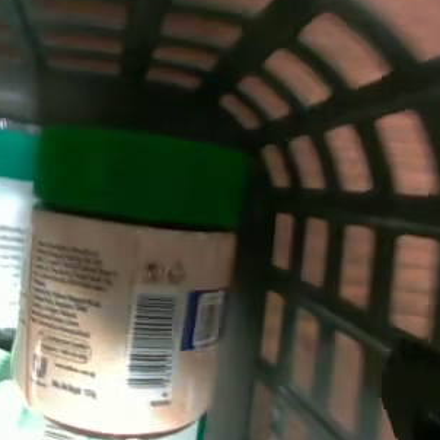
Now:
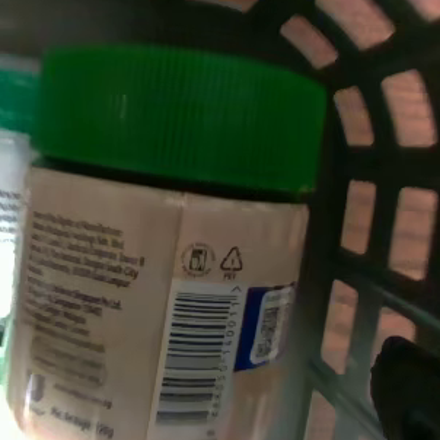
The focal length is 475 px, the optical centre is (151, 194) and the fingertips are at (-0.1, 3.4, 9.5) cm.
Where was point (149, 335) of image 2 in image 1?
[120, 324]
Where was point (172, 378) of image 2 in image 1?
[137, 354]
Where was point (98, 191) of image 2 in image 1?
[83, 226]
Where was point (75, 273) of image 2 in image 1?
[68, 283]
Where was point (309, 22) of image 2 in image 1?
[238, 98]
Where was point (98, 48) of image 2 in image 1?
[82, 129]
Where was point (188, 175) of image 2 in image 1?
[147, 215]
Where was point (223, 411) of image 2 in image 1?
[174, 379]
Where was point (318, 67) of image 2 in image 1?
[247, 129]
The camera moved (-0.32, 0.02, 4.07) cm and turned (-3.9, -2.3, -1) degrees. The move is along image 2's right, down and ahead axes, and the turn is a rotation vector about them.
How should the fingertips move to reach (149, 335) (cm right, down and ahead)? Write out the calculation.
Same point in image 1: (120, 324)
Lens distortion: small
Without the rotation = (120, 324) rotated by (3.9, 2.3, 1) degrees = (138, 289)
Shift in y = 289 - 335 = -46 px
Pixels from centre = 289 - 194 = 95 px
Depth = (focal length × move down - pixels from centre × move ahead) / shift = (475 × 0.02 - 95 × 4.07) / (-46) = (9.5 - 386.65) / (-46) = -377.15 / (-46) = 8.2 cm
Right of the camera = (x - centre x) × depth / focal length = (149 - 151) × 8.2 / 475 = 0.0 cm
Down from the camera = (y - centre y) × depth / focal length = (335 - 194) × 8.2 / 475 = 2.4 cm
From the fingertips = (right, down, depth) - fingertips = (0.0, 2.4, 8.2) - (-0.1, 3.4, 9.5) = (0.1, -1.0, -1.3) cm
Is that point where the fingertips would close? maybe
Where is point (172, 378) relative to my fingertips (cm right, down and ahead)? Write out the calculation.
Same point in image 1: (137, 354)
Lens distortion: small
Without the rotation = (137, 354) rotated by (3.9, 2.3, 1) degrees = (154, 319)
Shift in y = 319 - 378 = -59 px
Pixels from centre = 319 - 194 = 125 px
Depth = (focal length × move down - pixels from centre × move ahead) / shift = (475 × 0.02 - 125 × 4.07) / (-59) = (9.5 - 508.75) / (-59) = -499.25 / (-59) = 8.5 cm
Right of the camera = (x - centre x) × depth / focal length = (172 - 151) × 8.5 / 475 = 0.4 cm
Down from the camera = (y - centre y) × depth / focal length = (378 - 194) × 8.5 / 475 = 3.3 cm
From the fingertips = (right, down, depth) - fingertips = (0.4, 3.3, 8.5) - (-0.1, 3.4, 9.5) = (0.5, -0.1, -1.0) cm
Is that point where the fingertips would close? yes
